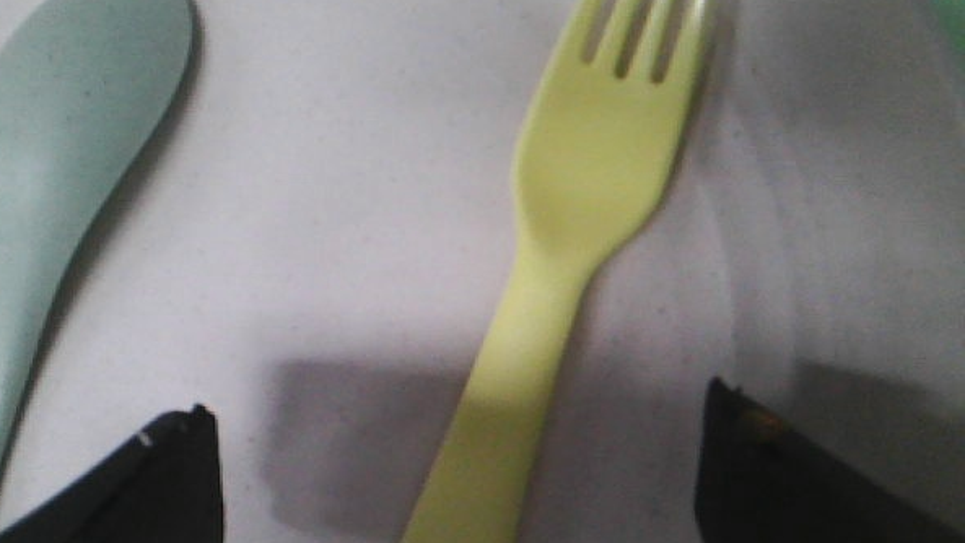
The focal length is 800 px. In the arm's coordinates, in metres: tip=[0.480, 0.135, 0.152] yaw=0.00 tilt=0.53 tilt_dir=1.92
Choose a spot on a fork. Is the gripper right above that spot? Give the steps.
Fork: pixel (609, 109)
Going straight down, the gripper lands at: (478, 450)
Error right in the picture ≈ 0.024 m
Error up in the picture ≈ 0.056 m
Picture right, in the arm's axes = (cos(yaw), sin(yaw)) = (cos(0.00), sin(0.00)) = (1.000, 0.000)
Picture up, in the arm's axes = (-sin(yaw), cos(yaw)) = (0.000, 1.000)
Move = error right × picture right + error up × picture up = 0.024 × (1.000, 0.000) + 0.056 × (0.000, 1.000) = (0.024, 0.056) m
New position = tip + move = (0.480, 0.135) + (0.024, 0.056) = (0.504, 0.191) m
Length of the move = √(0.024² + 0.056²) = 0.061 m
Lined up (within 0.02 m)? 0.061 ≥ 0.02, so no
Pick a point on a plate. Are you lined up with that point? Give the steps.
Plate: pixel (293, 272)
Going straight down, the gripper lands at: (478, 450)
Error right in the picture ≈ -0.034 m
Error up in the picture ≈ 0.032 m
Picture right, in the arm's axes = (cos(yaw), sin(yaw)) = (cos(0.00), sin(0.00)) = (1.000, 0.000)
Picture up, in the arm's axes = (-sin(yaw), cos(yaw)) = (0.000, 1.000)
Move = error right × picture right + error up × picture up = -0.034 × (1.000, 0.000) + 0.032 × (0.000, 1.000) = (-0.034, 0.032) m
New position = tip + move = (0.480, 0.135) + (-0.034, 0.032) = (0.446, 0.167) m
Length of the move = √((-0.034)² + 0.032²) = 0.047 m
Lined up (within 0.02 m)? 0.047 ≥ 0.02, so no
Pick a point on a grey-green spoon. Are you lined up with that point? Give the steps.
Grey-green spoon: pixel (80, 85)
Going straight down, the gripper lands at: (478, 450)
Error right in the picture ≈ -0.069 m
Error up in the picture ≈ 0.066 m
Picture right, in the arm's axes = (cos(yaw), sin(yaw)) = (cos(0.00), sin(0.00)) = (1.000, 0.000)
Picture up, in the arm's axes = (-sin(yaw), cos(yaw)) = (0.000, 1.000)
Move = error right × picture right + error up × picture up = -0.069 × (1.000, 0.000) + 0.066 × (0.000, 1.000) = (-0.069, 0.066) m
New position = tip + move = (0.480, 0.135) + (-0.069, 0.066) = (0.411, 0.201) m
Length of the move = √((-0.069)² + 0.066²) = 0.095 m
Lined up (within 0.02 m)? 0.095 ≥ 0.02, so no
